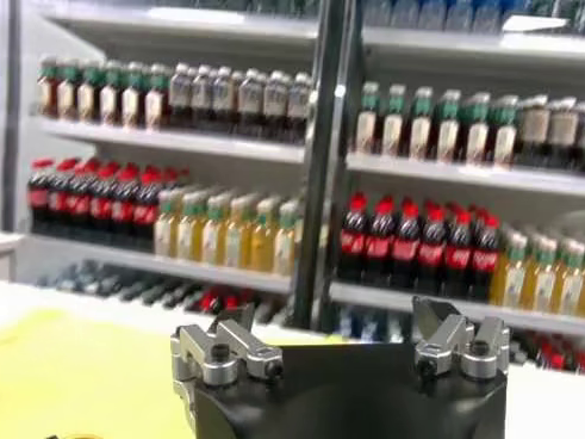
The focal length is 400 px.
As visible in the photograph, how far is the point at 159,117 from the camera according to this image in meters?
0.913

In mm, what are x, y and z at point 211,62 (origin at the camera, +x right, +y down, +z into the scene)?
(-212, -416, 1075)

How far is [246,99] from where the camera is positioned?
0.853m

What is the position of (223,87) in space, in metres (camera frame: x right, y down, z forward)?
(-0.145, -0.281, 0.864)

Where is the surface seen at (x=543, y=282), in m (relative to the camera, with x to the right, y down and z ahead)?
(0.484, 0.120, 0.716)

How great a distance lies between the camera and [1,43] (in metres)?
1.136

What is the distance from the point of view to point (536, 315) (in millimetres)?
714

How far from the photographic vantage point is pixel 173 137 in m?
0.879

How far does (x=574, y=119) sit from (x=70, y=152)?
55.86 inches

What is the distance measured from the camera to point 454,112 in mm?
751

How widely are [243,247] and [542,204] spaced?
0.722 metres

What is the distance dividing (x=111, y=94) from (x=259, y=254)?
499 millimetres

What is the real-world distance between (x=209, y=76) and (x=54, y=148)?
75.7 centimetres

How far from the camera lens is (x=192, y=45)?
1006mm

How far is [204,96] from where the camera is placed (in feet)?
2.880

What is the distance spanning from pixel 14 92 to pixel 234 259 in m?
0.866

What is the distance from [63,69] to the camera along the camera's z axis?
37.51 inches
